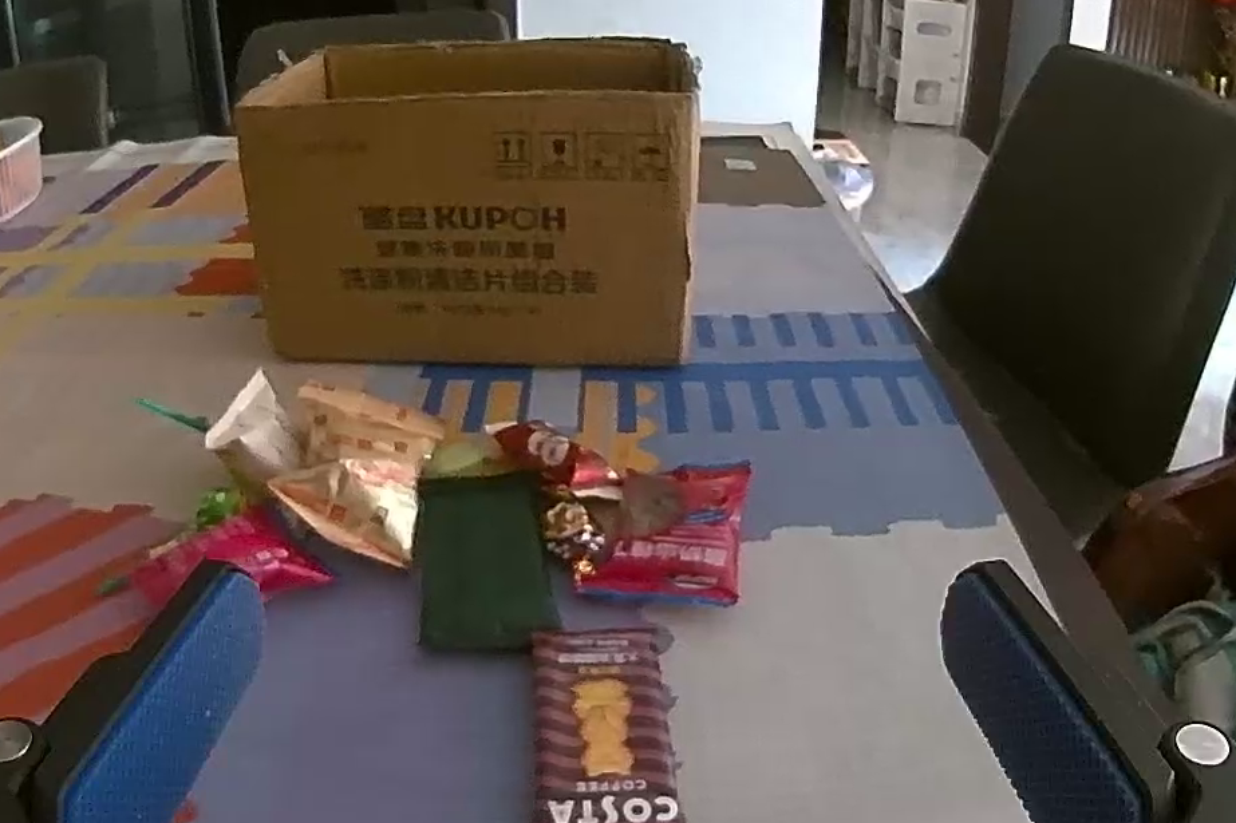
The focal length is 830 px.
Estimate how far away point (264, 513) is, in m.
0.32
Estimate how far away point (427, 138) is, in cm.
37.8
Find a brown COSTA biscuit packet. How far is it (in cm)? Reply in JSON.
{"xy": [603, 747], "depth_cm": 23.1}
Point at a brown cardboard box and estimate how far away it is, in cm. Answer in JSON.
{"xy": [446, 204], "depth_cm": 39.5}
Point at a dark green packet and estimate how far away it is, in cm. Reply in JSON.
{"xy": [476, 535], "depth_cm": 31.7}
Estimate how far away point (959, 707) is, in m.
0.25
